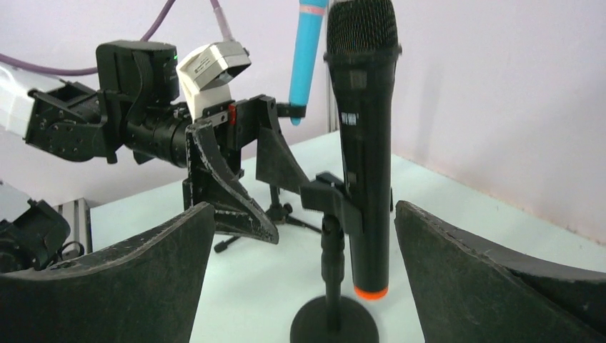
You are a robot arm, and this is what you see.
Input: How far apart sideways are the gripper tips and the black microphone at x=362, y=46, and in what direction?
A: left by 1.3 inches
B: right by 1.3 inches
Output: B
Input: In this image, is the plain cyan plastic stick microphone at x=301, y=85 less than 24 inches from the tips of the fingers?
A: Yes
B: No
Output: A
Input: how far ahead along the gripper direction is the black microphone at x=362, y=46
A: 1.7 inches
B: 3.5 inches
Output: B
